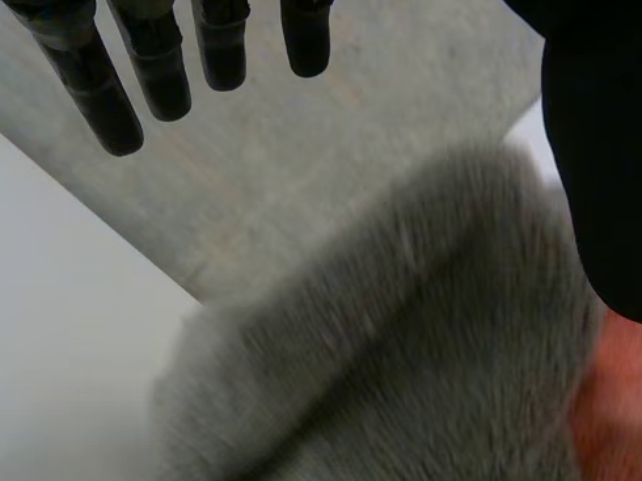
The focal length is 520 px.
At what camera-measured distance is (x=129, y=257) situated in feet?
1.58

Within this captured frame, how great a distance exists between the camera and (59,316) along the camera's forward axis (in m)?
0.41

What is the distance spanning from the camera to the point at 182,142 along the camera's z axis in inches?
19.66

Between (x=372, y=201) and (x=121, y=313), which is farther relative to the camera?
(x=372, y=201)

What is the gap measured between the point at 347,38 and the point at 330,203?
16.0 cm

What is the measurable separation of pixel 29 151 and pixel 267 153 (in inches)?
8.72

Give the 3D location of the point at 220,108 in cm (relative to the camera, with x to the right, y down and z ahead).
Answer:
(-9.6, -12.6, 49.9)

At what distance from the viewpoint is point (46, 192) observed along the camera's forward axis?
46.0 cm

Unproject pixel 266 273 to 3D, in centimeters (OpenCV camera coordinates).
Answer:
(-5.6, 3.4, 53.1)

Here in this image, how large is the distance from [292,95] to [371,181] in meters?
0.12

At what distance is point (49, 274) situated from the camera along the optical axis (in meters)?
0.42

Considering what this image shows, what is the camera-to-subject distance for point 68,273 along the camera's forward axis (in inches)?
17.06

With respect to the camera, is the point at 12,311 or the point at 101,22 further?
the point at 101,22

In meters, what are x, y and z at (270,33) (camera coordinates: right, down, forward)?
(-0.048, -0.195, 0.495)

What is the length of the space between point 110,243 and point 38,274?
7.4 cm

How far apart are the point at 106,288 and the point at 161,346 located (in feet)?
0.23

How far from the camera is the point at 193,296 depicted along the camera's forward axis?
512 mm

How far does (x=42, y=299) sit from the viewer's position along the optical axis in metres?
0.41

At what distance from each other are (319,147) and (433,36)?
15.7cm

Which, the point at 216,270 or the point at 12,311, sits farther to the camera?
the point at 216,270

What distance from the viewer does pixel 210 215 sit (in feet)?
1.69
